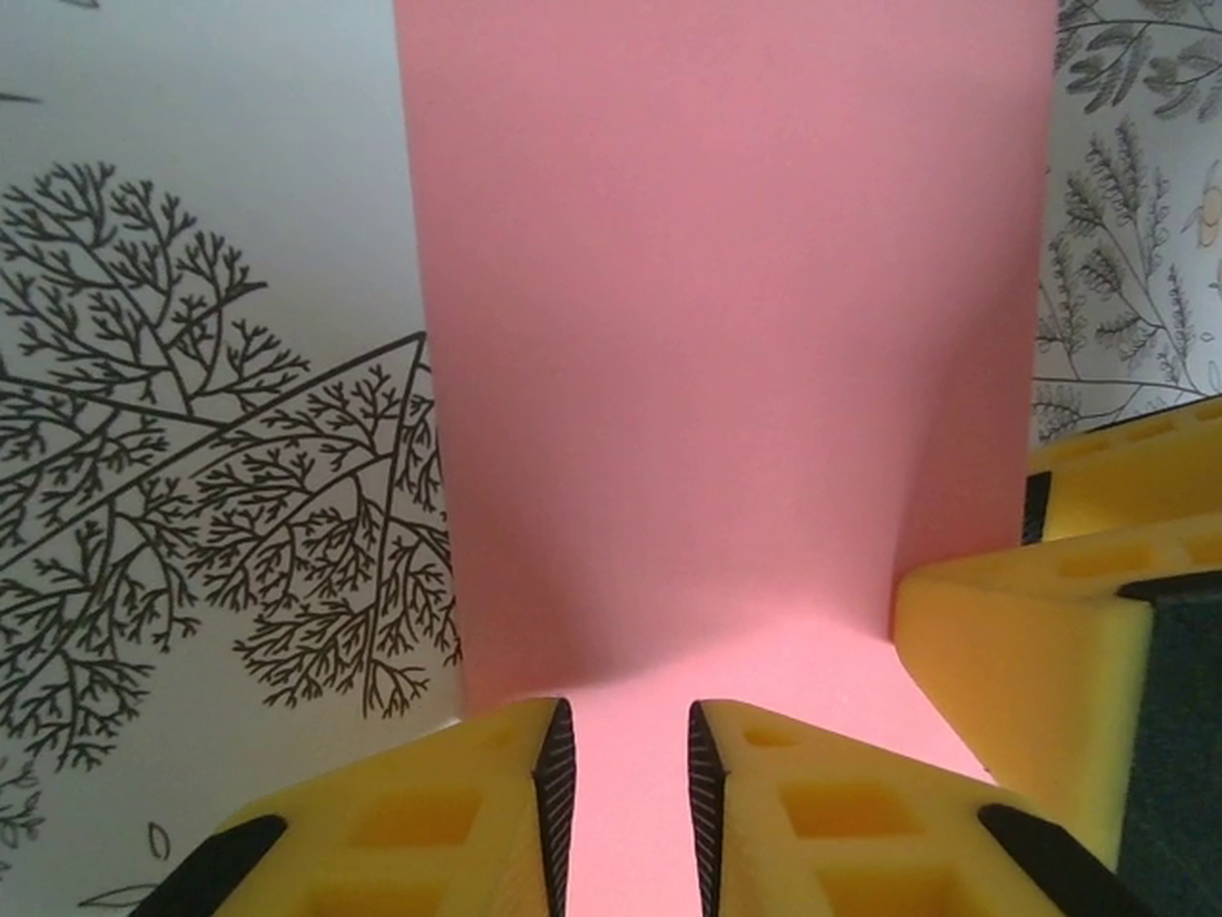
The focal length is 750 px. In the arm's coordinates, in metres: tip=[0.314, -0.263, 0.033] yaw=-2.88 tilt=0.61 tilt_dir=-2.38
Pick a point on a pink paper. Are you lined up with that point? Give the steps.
Pink paper: pixel (732, 234)
Going straight down, the gripper lands at: (574, 682)
Error right in the image ≈ 0.024 m
Error up in the image ≈ 0.063 m
Image right, in the arm's axes = (cos(yaw), sin(yaw)) = (cos(-2.88), sin(-2.88)) = (-0.966, -0.259)
Image up, in the arm's axes = (-sin(yaw), cos(yaw)) = (0.259, -0.966)
Move = error right * image right + error up * image up = 0.024 * (-0.966, -0.259) + 0.063 * (0.259, -0.966) = (-0.007, -0.067) m
New position = tip + move = (0.314, -0.263) + (-0.007, -0.067) = (0.307, -0.330) m
Distance to move = sqrt((-0.007)^2 + (-0.067)^2) = 0.067 m
Lined up (within 0.02 m)? 0.067 >= 0.02, so no
